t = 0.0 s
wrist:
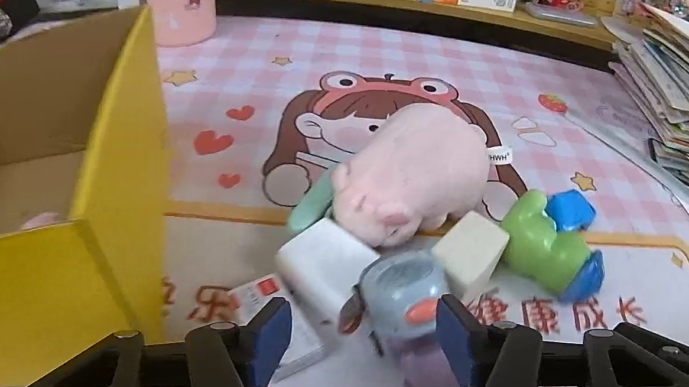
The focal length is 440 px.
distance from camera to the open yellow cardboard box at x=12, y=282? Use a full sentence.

From the lens, the open yellow cardboard box at x=12, y=282 is about 0.127 m away.

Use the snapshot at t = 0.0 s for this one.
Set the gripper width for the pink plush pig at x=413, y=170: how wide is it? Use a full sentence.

Side to side, the width of the pink plush pig at x=413, y=170 is about 0.072 m.

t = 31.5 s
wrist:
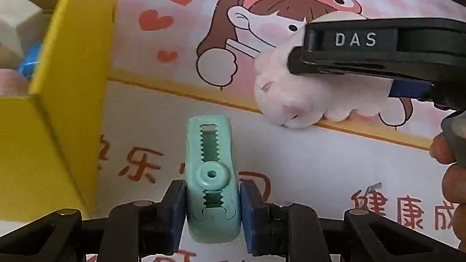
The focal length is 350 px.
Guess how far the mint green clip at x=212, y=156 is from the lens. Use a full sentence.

The mint green clip at x=212, y=156 is at a depth of 0.147 m.

